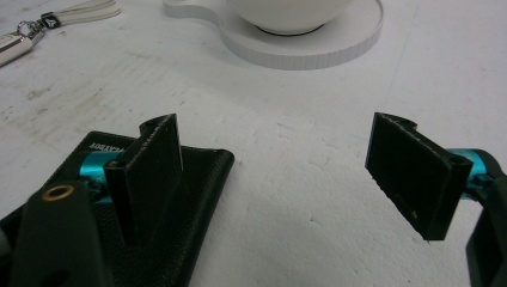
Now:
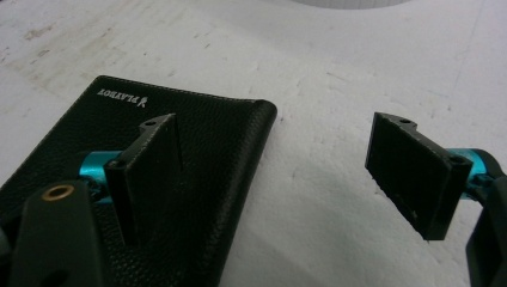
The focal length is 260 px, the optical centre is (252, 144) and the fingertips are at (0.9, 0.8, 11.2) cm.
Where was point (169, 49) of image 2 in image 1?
[150, 106]
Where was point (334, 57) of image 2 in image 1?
[284, 111]
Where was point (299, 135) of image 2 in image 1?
[253, 176]
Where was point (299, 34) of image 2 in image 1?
[257, 91]
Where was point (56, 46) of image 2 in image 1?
[54, 104]
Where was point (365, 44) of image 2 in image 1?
[308, 99]
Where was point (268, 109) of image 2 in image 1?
[227, 157]
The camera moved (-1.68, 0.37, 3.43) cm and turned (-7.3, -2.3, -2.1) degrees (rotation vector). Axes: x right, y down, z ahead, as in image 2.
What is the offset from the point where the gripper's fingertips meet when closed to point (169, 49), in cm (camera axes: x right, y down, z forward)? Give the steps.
In image 1: (150, 106)
Lens distortion: small
Without the rotation = (150, 106) rotated by (7.3, 2.3, 2.1) degrees = (161, 69)
Shift in y = 69 - 49 = 20 px
Pixels from centre = 69 - 144 = -75 px
Depth = (focal length * move down - pixels from centre * move ahead) / shift = (260 * 0.37 - (-75) * 3.43) / 20 = (96.2 - (-257.25)) / 20 = 353.45 / 20 = 17.7 cm
Right of the camera = (x - centre x) * depth / focal length = (169 - 252) * 17.7 / 260 = -5.7 cm
Down from the camera = (y - centre y) * depth / focal length = (49 - 144) * 17.7 / 260 = -6.5 cm
Offset = (right, down, depth) - fingertips = (-5.7, -6.5, 17.7) - (0.9, 0.8, 11.2) = (-6.6, -7.3, 6.5) cm
If I closed now, would that point be between the fingertips? no
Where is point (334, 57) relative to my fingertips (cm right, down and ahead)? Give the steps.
In image 1: (284, 111)
Lens distortion: small
Without the rotation = (284, 111) rotated by (7.3, 2.3, 2.1) degrees = (297, 78)
Shift in x = 297 - 334 = -37 px
Pixels from centre = 297 - 252 = 45 px
Depth = (focal length * move right - pixels from centre * move ahead) / shift = (260 * (-1.68) - 45 * 3.43) / (-37) = (-436.8 - 154.35) / (-37) = -591.15 / (-37) = 16.0 cm
Right of the camera = (x - centre x) * depth / focal length = (334 - 252) * 16.0 / 260 = 5.0 cm
Down from the camera = (y - centre y) * depth / focal length = (57 - 144) * 16.0 / 260 = -5.4 cm
Offset = (right, down, depth) - fingertips = (5.0, -5.4, 16.0) - (0.9, 0.8, 11.2) = (4.1, -6.2, 4.8) cm
If I closed now, would that point be between the fingertips? no
